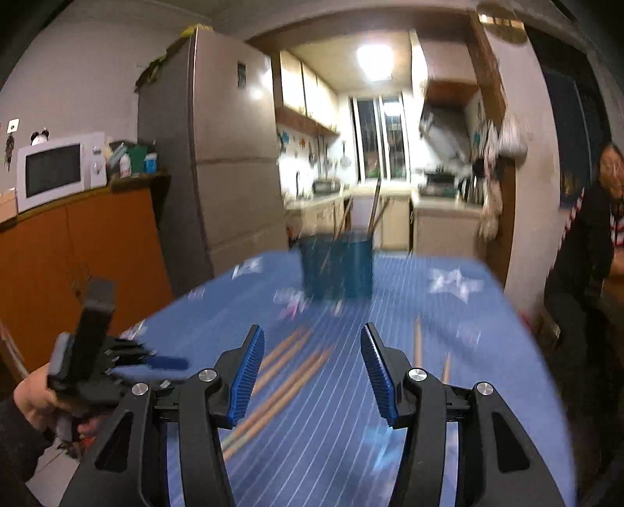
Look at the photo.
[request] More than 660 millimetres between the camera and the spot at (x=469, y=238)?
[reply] yes
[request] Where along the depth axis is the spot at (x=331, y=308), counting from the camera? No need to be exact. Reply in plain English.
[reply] It's roughly 463 millimetres from the lens.
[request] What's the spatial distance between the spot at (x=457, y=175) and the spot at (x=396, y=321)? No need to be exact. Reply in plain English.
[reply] Roughly 2054 millimetres in a straight line.
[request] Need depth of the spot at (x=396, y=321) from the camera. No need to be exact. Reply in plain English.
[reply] About 395 millimetres.
